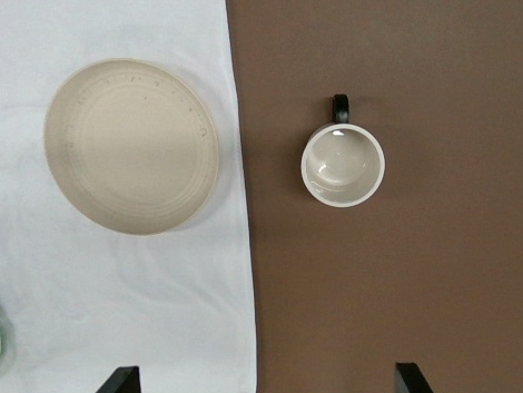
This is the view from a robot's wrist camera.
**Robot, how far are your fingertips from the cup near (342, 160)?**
About 429 mm from the cup near (342, 160).

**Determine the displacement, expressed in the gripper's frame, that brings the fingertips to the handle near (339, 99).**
The gripper should go 65 mm right, 155 mm up and 362 mm forward.

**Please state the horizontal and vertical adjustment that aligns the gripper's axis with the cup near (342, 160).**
Aligning the claw with the cup near (342, 160) in the gripper's frame takes 75 mm right and 84 mm up.

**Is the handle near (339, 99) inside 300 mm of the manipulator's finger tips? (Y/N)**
N

